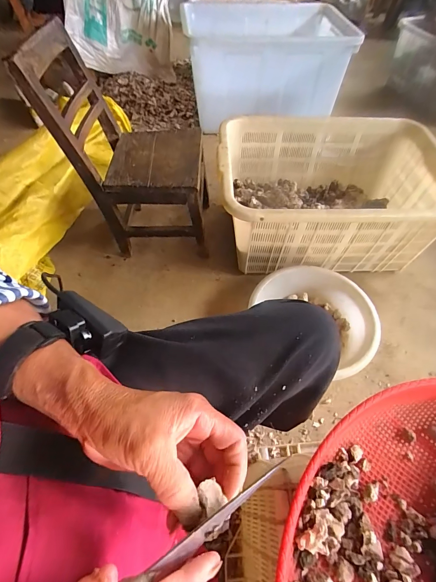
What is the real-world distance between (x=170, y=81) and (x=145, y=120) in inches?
11.67

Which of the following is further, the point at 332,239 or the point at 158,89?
the point at 158,89

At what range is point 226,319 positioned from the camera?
363 millimetres

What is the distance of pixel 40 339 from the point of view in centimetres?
23.4

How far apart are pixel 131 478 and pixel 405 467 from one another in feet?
1.138

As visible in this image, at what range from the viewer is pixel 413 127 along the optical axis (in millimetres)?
852

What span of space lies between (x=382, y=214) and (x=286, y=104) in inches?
36.71

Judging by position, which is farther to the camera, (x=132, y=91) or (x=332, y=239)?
(x=132, y=91)

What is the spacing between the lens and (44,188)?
856mm

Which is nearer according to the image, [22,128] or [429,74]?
[22,128]

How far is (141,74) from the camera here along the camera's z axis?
1.421m

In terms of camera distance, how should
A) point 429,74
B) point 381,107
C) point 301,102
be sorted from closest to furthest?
point 301,102 → point 429,74 → point 381,107

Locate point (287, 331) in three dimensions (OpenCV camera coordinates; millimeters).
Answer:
(83, 48, 337)

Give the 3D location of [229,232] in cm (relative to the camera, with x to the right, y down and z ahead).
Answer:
(4.3, -19.6, 98.7)

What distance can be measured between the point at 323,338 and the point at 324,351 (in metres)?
0.016

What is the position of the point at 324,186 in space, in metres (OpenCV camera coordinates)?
(0.370, -0.357, 0.998)

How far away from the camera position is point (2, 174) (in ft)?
2.780

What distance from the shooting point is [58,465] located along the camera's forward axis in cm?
23.0

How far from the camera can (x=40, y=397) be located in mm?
222

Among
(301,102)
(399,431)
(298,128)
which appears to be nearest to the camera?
(399,431)

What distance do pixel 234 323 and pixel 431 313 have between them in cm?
77.5

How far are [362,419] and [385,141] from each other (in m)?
0.936

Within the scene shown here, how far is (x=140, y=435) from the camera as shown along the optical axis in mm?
189
